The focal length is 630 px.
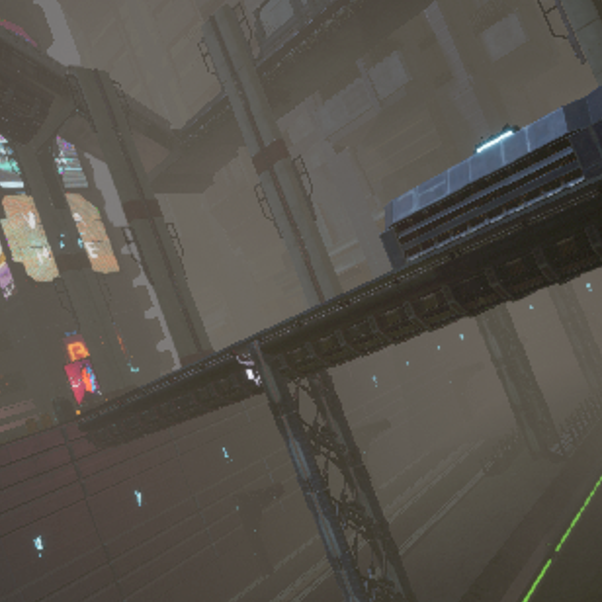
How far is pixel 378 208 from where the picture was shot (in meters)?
45.5

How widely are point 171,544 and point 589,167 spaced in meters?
26.7

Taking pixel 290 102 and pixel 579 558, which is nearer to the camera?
pixel 579 558

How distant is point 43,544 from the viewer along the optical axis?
89.4 ft

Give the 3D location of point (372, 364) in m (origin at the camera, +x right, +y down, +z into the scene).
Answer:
(5.69, 5.30, 51.08)

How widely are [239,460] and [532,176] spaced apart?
26.8 meters

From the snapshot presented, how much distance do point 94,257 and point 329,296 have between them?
2223cm

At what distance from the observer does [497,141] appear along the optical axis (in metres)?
17.7

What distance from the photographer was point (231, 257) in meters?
72.9

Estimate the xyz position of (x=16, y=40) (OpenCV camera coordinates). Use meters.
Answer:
(-15.47, -14.03, 33.99)

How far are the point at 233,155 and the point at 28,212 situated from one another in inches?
598

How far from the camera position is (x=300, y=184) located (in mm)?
33672

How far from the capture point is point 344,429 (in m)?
24.6

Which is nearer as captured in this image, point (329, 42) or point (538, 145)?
point (538, 145)

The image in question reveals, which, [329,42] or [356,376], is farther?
[356,376]

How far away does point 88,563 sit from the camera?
28.2m

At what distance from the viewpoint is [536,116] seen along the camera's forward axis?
160 ft

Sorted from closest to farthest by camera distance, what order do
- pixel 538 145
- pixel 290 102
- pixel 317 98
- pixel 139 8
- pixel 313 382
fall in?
1. pixel 538 145
2. pixel 313 382
3. pixel 290 102
4. pixel 317 98
5. pixel 139 8

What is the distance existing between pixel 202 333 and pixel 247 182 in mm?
33857

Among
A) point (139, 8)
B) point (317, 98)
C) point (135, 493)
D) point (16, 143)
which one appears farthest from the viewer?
point (139, 8)

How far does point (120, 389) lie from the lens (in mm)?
37815

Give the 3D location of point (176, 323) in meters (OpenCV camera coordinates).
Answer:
(-6.75, 1.28, 33.34)

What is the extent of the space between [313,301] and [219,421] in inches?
385
